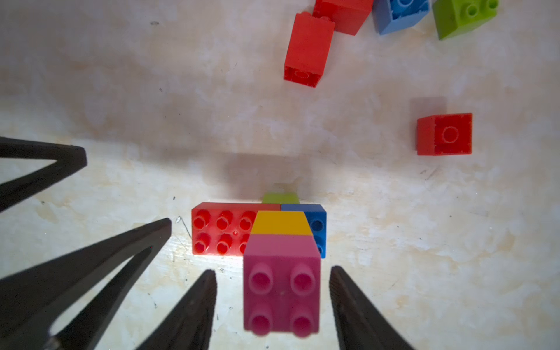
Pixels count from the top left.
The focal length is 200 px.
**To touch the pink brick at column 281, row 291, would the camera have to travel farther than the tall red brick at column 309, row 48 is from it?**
No.

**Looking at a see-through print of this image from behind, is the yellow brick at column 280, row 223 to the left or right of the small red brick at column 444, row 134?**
Right.

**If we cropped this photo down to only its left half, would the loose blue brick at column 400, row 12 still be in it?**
No.

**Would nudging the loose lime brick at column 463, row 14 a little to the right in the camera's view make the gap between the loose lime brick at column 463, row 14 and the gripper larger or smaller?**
Larger.

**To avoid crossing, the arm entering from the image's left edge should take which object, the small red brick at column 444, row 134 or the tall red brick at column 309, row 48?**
The tall red brick.

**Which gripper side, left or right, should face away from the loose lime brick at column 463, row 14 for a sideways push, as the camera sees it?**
Left.

